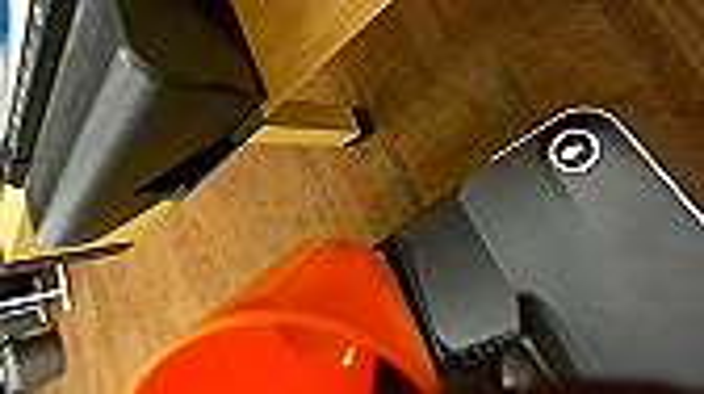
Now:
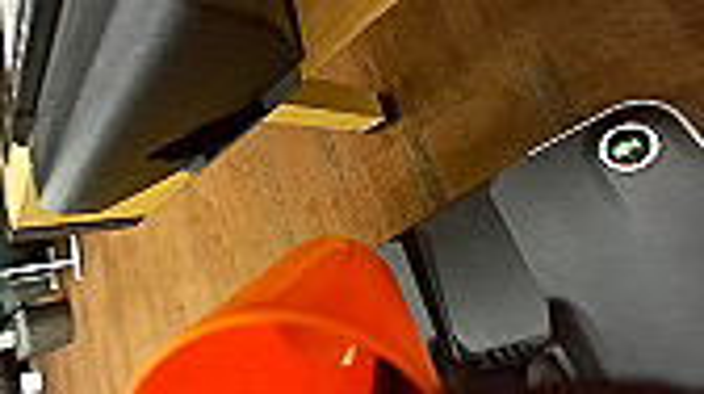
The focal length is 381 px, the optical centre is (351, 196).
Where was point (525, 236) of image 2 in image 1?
[492, 237]
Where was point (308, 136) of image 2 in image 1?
[289, 153]
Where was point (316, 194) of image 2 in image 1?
[301, 208]
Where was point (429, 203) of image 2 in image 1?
[408, 210]
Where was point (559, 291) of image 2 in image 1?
[527, 287]
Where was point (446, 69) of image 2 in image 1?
[414, 83]
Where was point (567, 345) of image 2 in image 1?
[538, 339]
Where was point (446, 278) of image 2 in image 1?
[425, 281]
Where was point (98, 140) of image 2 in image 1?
[90, 183]
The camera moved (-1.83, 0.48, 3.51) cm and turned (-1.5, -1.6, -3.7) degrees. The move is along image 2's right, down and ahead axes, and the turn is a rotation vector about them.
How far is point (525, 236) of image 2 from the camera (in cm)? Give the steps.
Same point in image 1: (492, 237)
Lens distortion: small
Without the rotation = (492, 237) rotated by (1.5, 1.6, 3.7) degrees = (501, 237)
Shift in x = 501 − 525 = -24 px
Pixels from centre = 501 − 351 = 150 px
Depth = (focal length × move right − pixels from centre × move ahead) ÷ shift = (381 × (-1.83) − 150 × 3.51) ÷ (-24) = (-697.23 − 526.5) ÷ (-24) = -1223.73 ÷ (-24) = 51.0 cm
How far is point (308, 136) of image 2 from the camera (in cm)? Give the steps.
Same point in image 1: (289, 153)
Lens distortion: small
Without the rotation = (289, 153) rotated by (1.5, 1.6, 3.7) degrees = (303, 139)
Shift in x = 303 − 308 = -5 px, too small to triangulate
Depth by eye ≈ 125.4 cm
